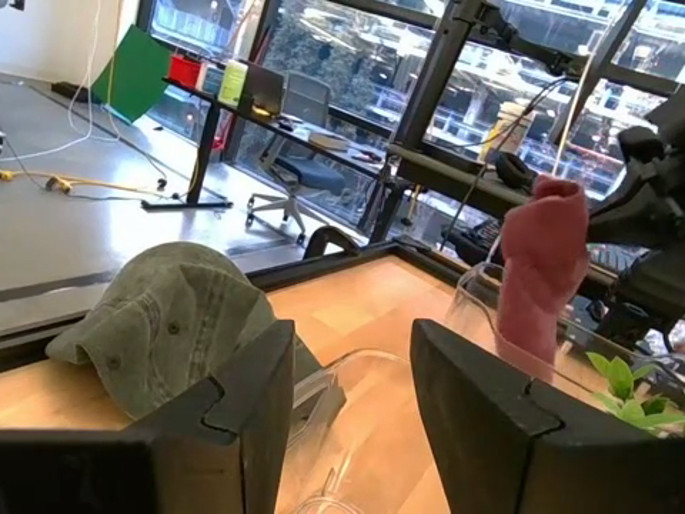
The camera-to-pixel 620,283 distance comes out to 67.9 cm.
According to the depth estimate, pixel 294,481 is 30.7 cm from the camera.
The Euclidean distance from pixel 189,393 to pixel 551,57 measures 131.2 cm.
